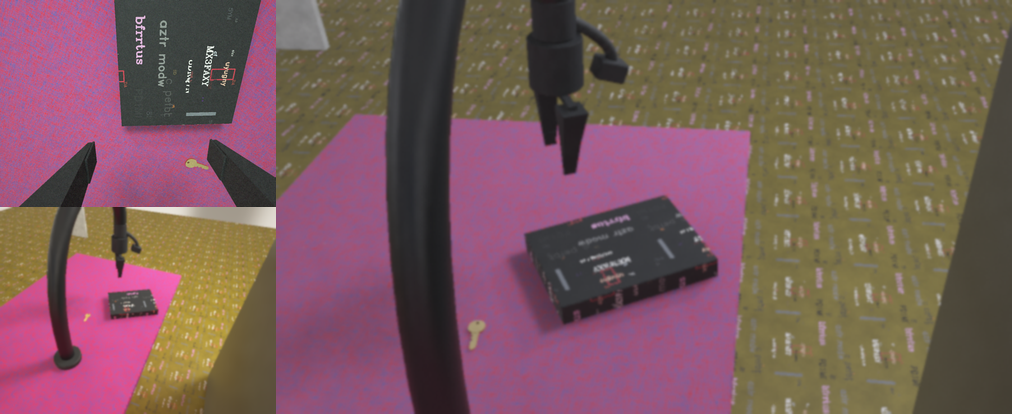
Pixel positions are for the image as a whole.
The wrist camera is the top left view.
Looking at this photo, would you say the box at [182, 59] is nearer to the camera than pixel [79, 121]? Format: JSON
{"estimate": true}
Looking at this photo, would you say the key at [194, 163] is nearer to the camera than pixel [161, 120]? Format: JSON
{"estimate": false}
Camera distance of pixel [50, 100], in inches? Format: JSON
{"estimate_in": 10}
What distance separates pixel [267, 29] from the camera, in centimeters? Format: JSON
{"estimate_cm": 21}
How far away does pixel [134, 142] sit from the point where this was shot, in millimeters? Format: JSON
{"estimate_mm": 274}
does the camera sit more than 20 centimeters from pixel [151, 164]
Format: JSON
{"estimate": true}
